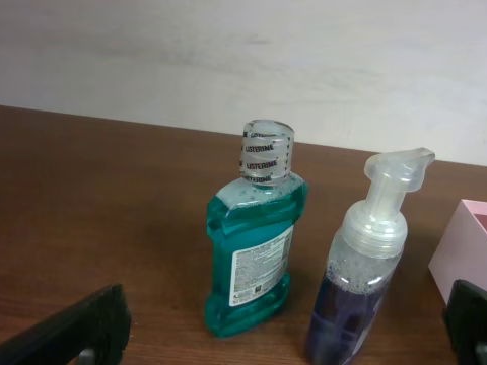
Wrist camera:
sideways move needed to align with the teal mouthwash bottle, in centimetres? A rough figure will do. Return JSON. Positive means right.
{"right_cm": -2}
